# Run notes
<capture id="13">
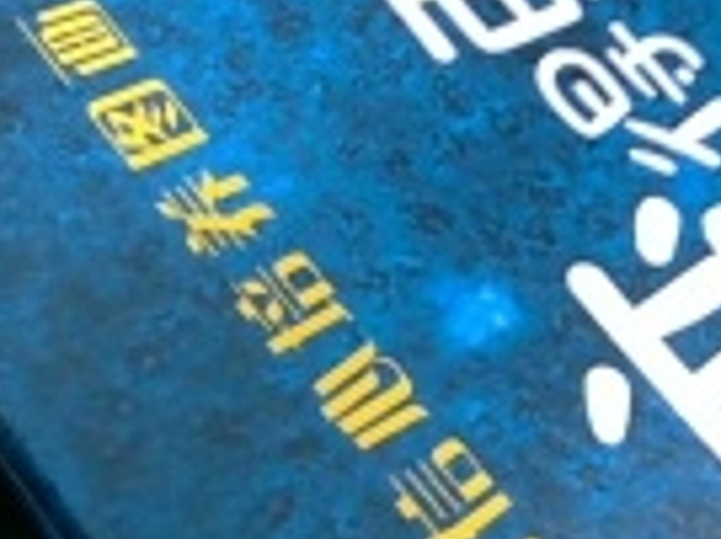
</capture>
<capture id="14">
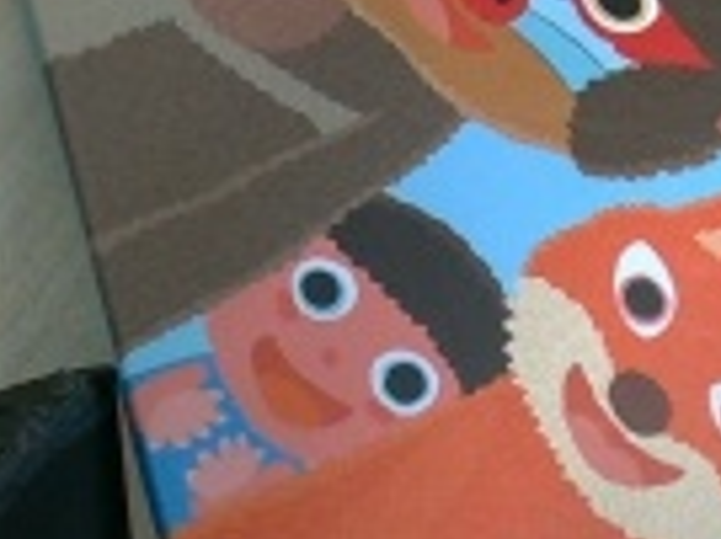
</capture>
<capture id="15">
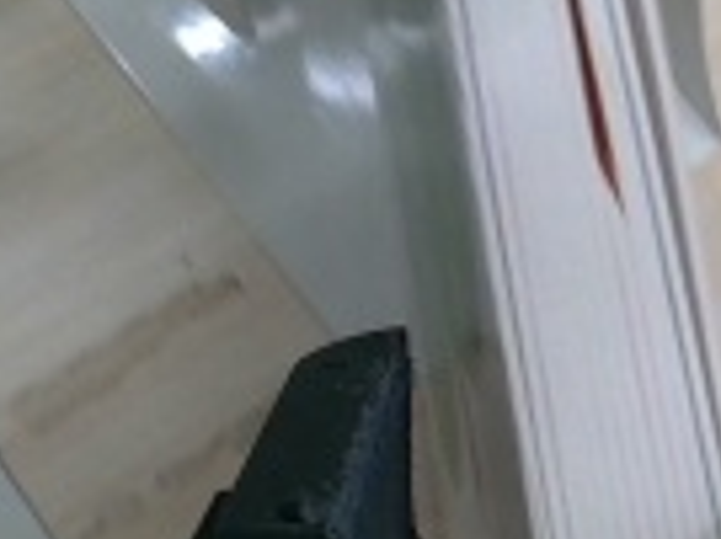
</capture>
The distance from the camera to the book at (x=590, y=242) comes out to 11.6 cm.
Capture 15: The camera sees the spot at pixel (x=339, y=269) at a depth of 21.8 cm.
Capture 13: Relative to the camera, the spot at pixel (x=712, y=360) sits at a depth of 9.3 cm.
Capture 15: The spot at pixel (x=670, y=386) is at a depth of 11.4 cm.
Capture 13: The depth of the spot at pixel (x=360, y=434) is 8.2 cm.
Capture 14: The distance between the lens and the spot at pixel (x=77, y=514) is 8.3 cm.
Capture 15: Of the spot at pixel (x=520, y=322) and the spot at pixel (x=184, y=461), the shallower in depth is the spot at pixel (x=520, y=322).
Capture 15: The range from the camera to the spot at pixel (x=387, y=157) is 22.3 cm.
